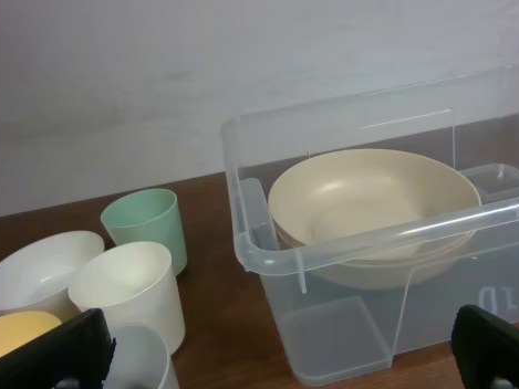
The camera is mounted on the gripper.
fingertip plane to the white round bowl @ [24, 283]: 24.4 centimetres
L/R offset to the white round bowl @ [24, 283]: left by 29.2 centimetres
